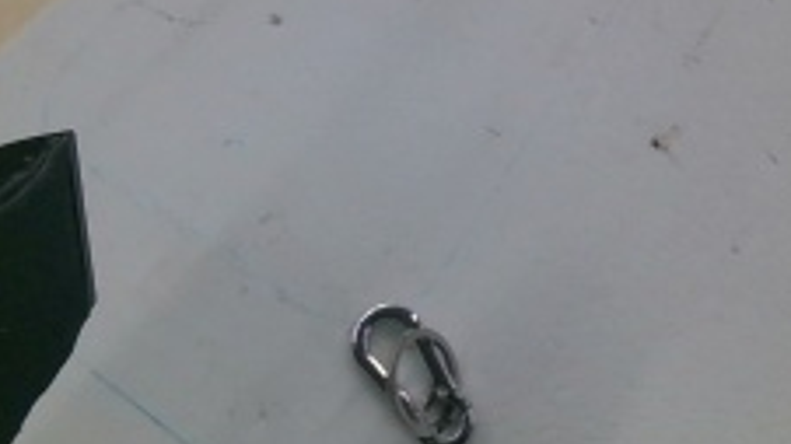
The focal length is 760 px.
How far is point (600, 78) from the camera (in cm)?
28.8
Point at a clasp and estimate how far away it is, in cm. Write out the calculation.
Location: (414, 379)
Opposite edges: (368, 309), (468, 440)
Size in pixels = sqrt((468 - 368)^2 + (440 - 309)^2) = 165 px
Actual size ≈ 4.9 cm
Distance from the camera = focal length * actual size / size in pixels = 760 * 4.9 / 165 = 22.6 cm
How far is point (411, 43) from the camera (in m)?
0.30
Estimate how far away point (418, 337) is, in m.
0.24
